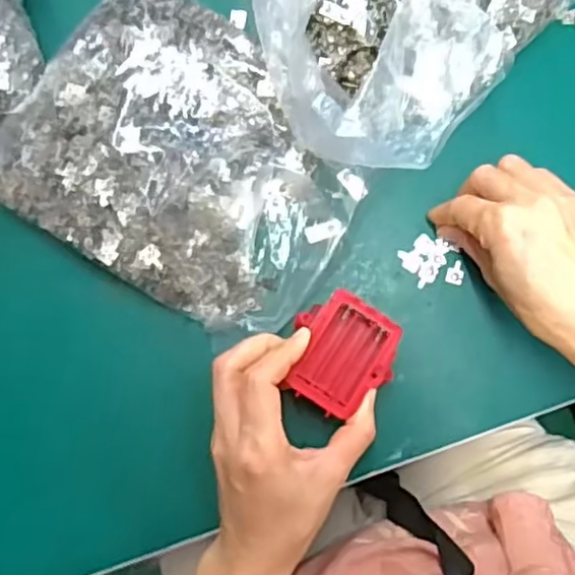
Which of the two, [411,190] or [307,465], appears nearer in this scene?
[307,465]

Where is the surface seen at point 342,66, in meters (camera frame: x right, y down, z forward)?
(0.037, -0.148, 0.440)

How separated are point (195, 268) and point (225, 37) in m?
0.149

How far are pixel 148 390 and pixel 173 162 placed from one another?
147mm

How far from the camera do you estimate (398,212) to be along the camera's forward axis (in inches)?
17.87

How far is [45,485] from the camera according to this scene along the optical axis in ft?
1.466

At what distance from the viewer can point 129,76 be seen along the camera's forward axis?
1.344ft

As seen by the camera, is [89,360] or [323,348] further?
[89,360]

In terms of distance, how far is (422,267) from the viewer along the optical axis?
44.7cm

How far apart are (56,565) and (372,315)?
0.239 m

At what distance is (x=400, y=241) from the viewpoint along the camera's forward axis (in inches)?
17.83

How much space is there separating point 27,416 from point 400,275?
25.1 centimetres

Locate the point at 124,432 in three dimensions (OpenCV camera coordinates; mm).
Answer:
(-101, 90, 453)

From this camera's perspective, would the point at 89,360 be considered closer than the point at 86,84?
No

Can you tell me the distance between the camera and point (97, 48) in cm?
42.1

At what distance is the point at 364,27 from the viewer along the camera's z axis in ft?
1.477

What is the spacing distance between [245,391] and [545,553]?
0.232 metres

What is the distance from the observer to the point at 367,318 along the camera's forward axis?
407 millimetres

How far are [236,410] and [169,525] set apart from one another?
105 millimetres

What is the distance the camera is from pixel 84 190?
0.417 m

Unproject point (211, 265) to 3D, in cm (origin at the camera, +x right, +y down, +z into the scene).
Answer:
(-4.7, -1.5, 44.0)
